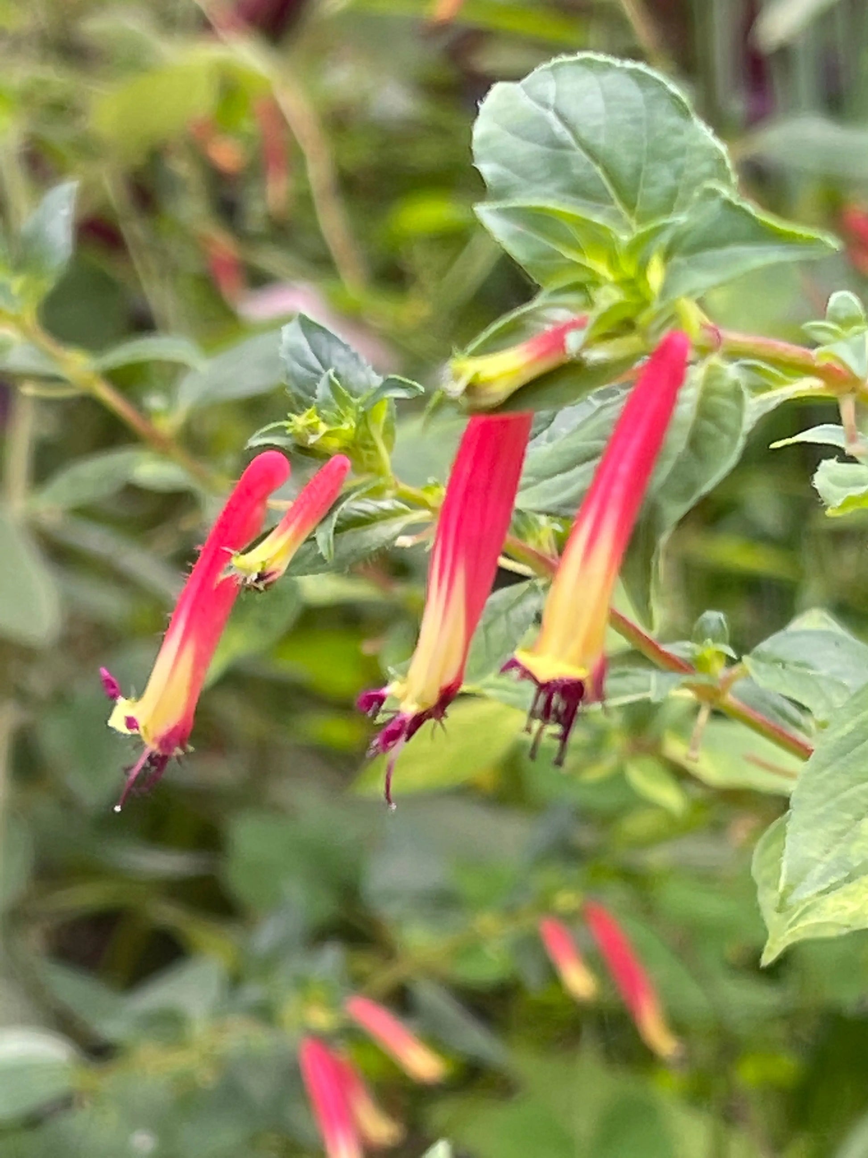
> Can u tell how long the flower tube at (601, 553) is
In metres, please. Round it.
Roughly 0.03 metres
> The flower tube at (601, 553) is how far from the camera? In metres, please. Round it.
Roughly 0.12 metres
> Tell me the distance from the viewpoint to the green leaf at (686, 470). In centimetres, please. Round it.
Roughly 13 centimetres
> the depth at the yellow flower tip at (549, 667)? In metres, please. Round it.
Roughly 0.12 metres
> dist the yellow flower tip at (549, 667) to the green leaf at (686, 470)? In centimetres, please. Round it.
Roughly 2 centimetres
